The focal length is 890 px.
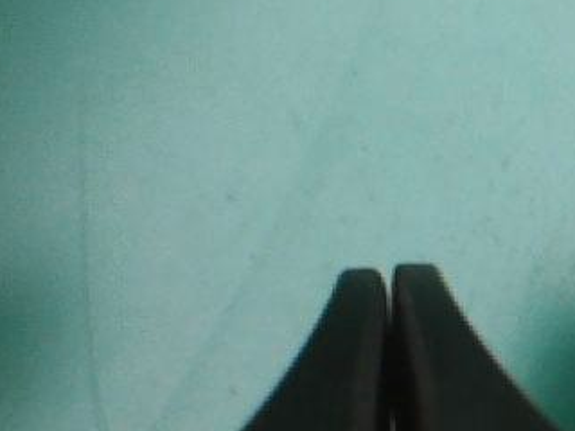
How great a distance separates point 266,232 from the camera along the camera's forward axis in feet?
0.845

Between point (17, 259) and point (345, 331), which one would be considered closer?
point (345, 331)

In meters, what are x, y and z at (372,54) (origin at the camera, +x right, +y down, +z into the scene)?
(0.027, -0.051, 0.277)

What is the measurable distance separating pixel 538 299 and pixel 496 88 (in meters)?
0.072

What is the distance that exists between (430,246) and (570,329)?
59 mm

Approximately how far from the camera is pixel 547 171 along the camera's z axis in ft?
0.985

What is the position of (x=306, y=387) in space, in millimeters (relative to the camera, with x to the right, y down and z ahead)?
(2, 16, 89)

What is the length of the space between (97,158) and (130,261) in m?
0.028

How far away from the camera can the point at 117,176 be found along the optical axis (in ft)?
0.789

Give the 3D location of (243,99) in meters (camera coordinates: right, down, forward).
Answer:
(-0.013, -0.033, 0.257)

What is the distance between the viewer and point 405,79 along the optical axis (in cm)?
28.2

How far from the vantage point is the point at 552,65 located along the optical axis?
305 millimetres

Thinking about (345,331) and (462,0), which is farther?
(462,0)

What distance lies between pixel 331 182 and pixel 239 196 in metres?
0.030

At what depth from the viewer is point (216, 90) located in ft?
0.834

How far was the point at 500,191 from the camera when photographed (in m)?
0.293

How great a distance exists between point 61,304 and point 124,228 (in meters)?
0.024

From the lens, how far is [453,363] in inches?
3.59

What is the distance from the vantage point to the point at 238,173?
0.255 m
